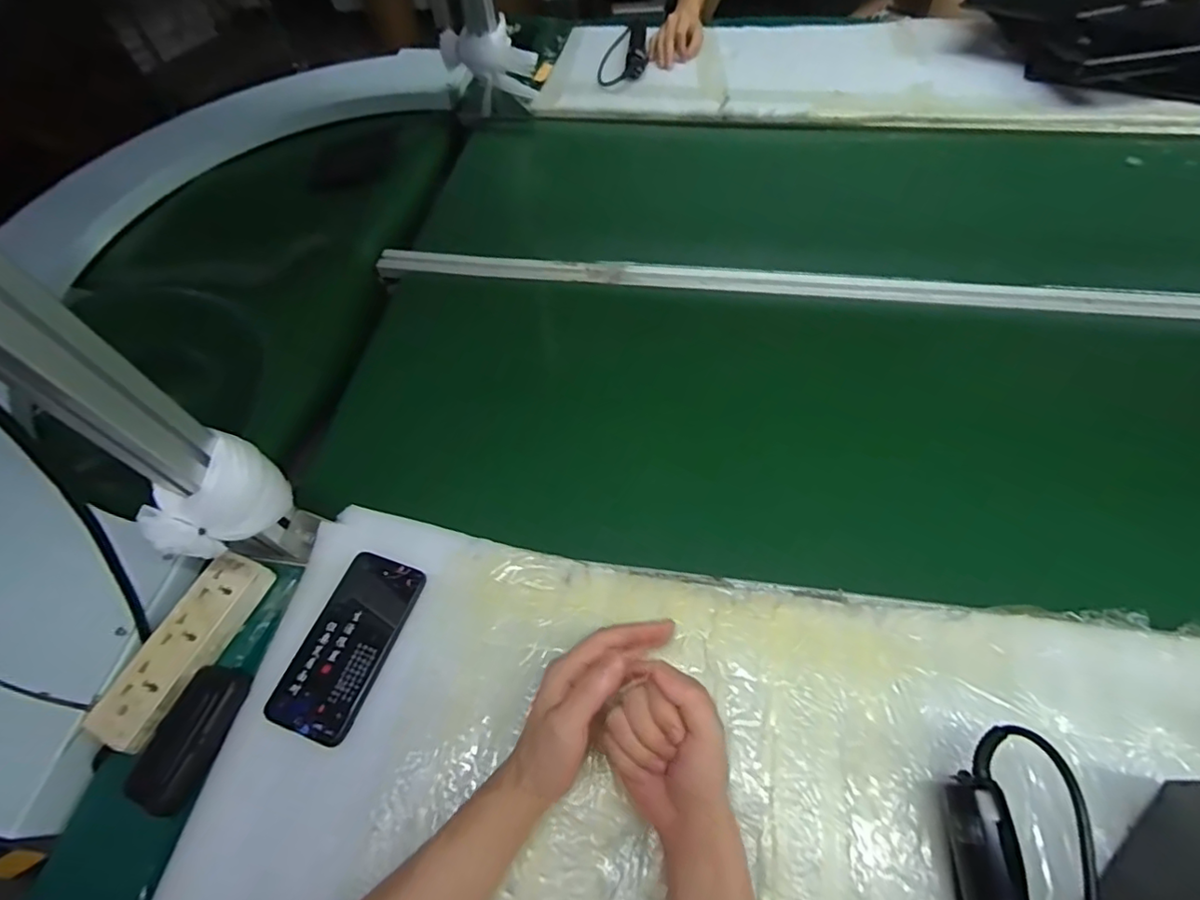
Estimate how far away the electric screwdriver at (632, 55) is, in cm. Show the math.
Edge pixels: (646, 24), (599, 85)
True size across the line of sight ~ 15.2 cm
Size in pixels = sqrt((646 - 599)**2 + (85 - 24)**2) = 77 px
Focal length ~ 550 px
Distance from the camera = focal length * true size / size in pixels = 550 * 15.2 / 77 = 108.6 cm
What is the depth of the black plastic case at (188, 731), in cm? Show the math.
Edge pixels: (226, 667), (146, 812)
True size across the line of sight ~ 13.9 cm
Size in pixels = sqrt((226 - 146)**2 + (812 - 667)**2) = 166 px
Distance from the camera = focal length * true size / size in pixels = 550 * 13.9 / 166 = 46.1 cm
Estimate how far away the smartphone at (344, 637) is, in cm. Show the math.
Edge pixels: (390, 559), (298, 734)
True size across the line of sight ~ 17.7 cm
Size in pixels = sqrt((390 - 298)**2 + (734 - 559)**2) = 198 px
Distance from the camera = focal length * true size / size in pixels = 550 * 17.7 / 198 = 49.2 cm
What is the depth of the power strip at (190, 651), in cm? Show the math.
Edge pixels: (255, 561), (103, 744)
True size across the line of sight ~ 21.4 cm
Size in pixels = sqrt((255 - 103)**2 + (744 - 561)**2) = 238 px
Distance from the camera = focal length * true size / size in pixels = 550 * 21.4 / 238 = 49.5 cm
